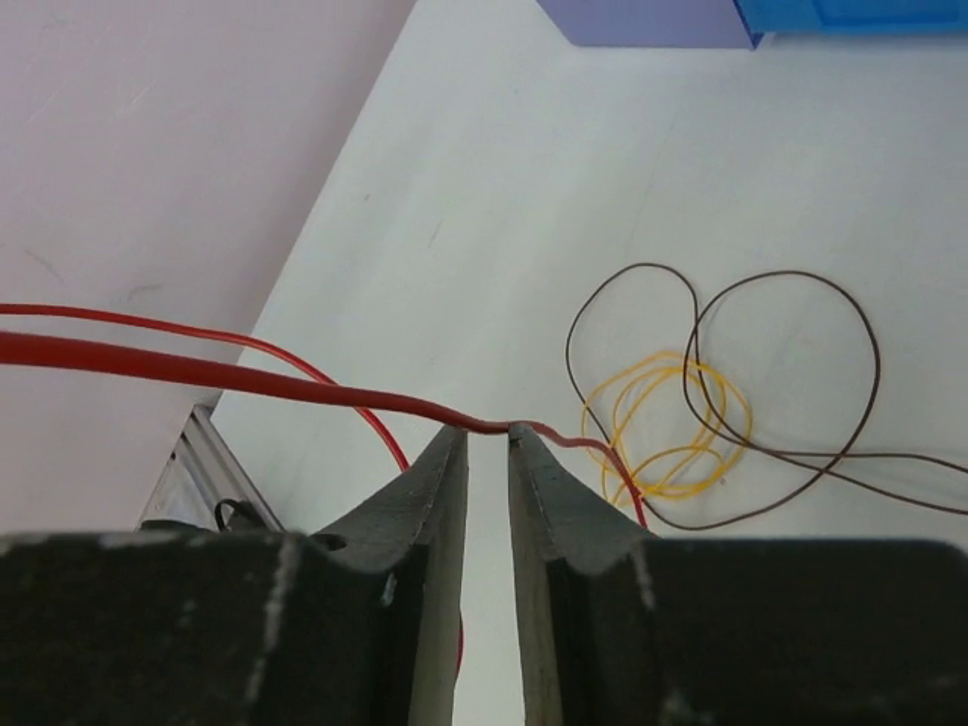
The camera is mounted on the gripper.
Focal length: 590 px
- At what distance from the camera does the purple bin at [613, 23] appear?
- Around 43.2 cm.
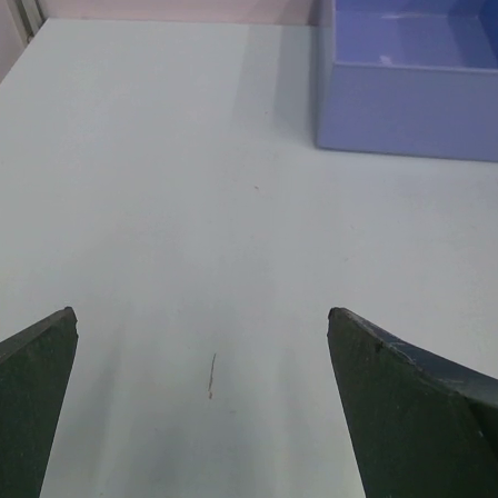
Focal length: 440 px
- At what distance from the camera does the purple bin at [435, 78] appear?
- Around 27.6 cm.
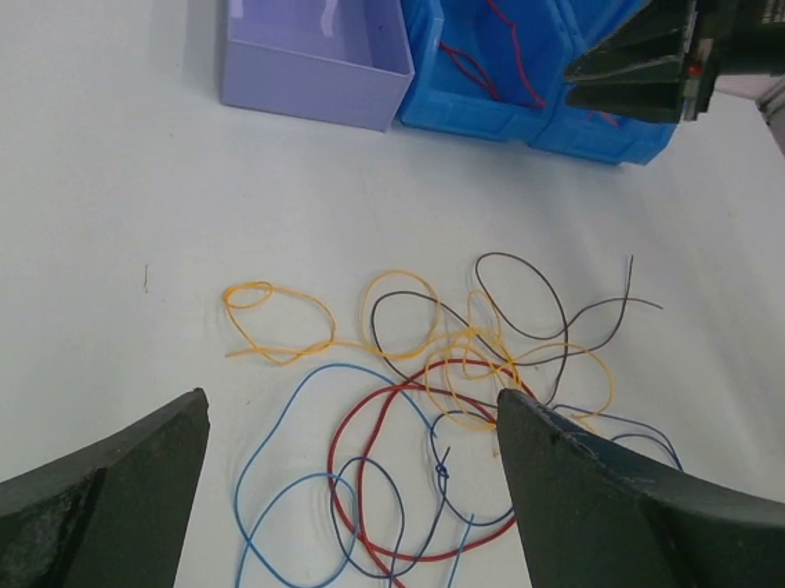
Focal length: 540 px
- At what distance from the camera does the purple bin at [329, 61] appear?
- Around 46.7 cm.
